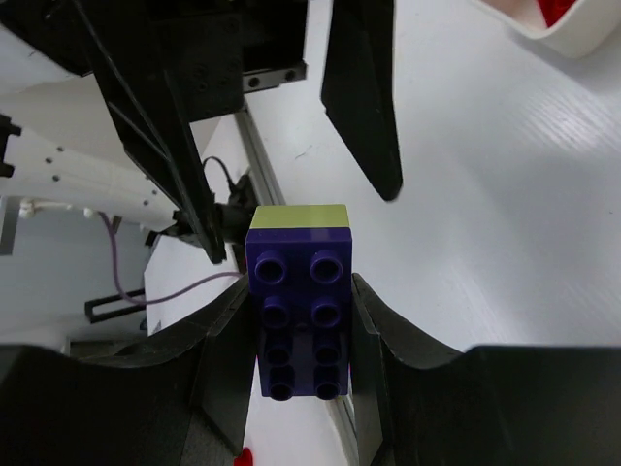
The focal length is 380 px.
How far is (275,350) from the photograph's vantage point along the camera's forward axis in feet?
0.414

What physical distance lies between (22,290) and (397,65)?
8.910ft

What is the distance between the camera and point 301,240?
11.1 centimetres

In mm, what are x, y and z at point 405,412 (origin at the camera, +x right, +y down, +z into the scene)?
(13, 27, 55)

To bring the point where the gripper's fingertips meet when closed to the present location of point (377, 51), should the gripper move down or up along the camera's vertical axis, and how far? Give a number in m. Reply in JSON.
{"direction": "up", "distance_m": 0.090}

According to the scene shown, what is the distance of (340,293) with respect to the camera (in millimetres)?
117

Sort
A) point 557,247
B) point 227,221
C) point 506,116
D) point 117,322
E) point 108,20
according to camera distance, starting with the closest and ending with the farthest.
point 108,20 < point 557,247 < point 506,116 < point 227,221 < point 117,322

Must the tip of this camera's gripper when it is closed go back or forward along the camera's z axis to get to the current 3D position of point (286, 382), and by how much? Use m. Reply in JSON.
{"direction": "back", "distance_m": 0.021}

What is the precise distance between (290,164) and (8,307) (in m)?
2.573

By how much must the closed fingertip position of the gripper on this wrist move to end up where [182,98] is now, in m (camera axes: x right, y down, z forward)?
(-0.056, -0.079, 0.024)

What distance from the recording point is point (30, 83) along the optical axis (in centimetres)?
26.3

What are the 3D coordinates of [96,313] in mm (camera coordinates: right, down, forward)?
(-900, 335, 1526)

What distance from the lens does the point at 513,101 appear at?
0.317 m

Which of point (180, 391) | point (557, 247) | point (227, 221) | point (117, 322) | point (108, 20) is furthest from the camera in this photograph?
point (117, 322)

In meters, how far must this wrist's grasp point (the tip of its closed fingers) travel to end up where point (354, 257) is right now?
0.296

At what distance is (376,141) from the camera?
0.163m

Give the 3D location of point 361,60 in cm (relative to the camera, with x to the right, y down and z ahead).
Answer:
(1.7, -7.0, 15.7)

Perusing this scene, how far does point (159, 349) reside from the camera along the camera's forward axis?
7.4 cm

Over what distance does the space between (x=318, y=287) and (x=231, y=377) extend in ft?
0.118

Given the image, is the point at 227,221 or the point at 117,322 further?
the point at 117,322

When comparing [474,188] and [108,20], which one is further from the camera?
[474,188]

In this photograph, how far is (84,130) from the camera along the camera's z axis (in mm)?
714

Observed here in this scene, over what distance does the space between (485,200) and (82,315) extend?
112.02 inches

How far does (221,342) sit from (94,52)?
0.377 feet

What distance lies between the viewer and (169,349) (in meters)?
0.074

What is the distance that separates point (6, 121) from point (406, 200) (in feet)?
1.344

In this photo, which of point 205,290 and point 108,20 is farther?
point 205,290
